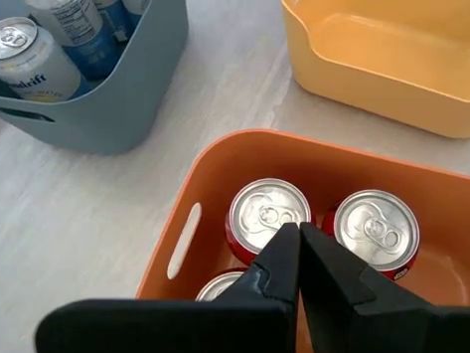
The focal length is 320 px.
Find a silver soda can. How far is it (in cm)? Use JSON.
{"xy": [29, 61], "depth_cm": 30.1}
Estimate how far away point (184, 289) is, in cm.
26.5
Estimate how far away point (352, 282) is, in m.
0.065
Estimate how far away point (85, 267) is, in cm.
33.8
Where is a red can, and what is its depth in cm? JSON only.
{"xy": [371, 224], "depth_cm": 21.8}
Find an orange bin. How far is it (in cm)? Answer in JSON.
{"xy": [435, 63], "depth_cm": 43.0}
